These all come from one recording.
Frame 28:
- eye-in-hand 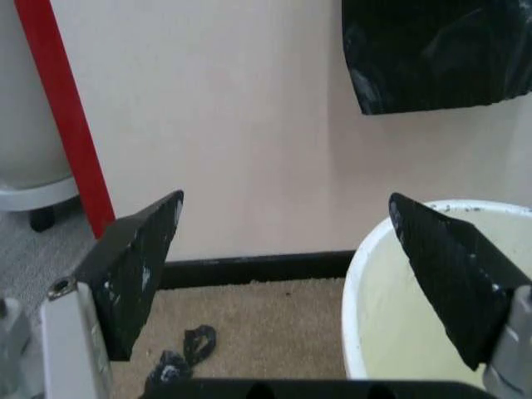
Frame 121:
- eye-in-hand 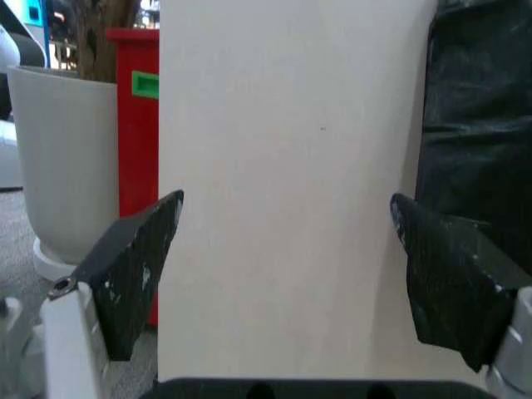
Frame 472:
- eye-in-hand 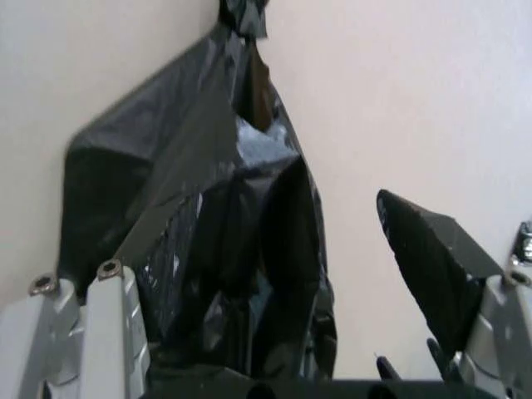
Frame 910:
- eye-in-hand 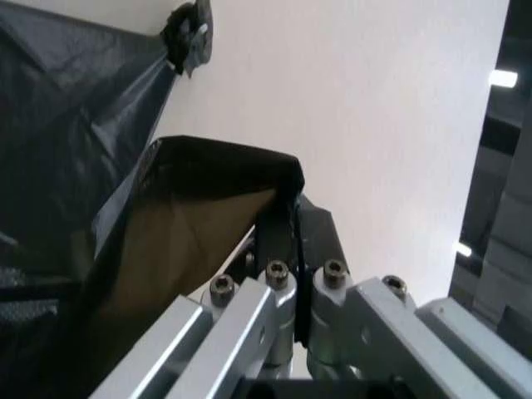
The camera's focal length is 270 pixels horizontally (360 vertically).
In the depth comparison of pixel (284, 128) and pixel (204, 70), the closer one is pixel (204, 70).
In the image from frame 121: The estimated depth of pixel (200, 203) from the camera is 0.480 m.
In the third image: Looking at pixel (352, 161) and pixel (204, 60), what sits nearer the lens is pixel (204, 60).
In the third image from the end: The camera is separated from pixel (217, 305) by 0.516 m.
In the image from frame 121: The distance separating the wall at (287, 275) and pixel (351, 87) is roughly 0.260 m.
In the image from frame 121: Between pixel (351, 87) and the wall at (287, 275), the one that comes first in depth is pixel (351, 87).
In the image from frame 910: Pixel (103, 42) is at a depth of 0.300 m.
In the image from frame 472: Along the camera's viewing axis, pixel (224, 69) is 0.272 m out.
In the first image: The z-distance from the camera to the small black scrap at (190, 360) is 0.465 m.
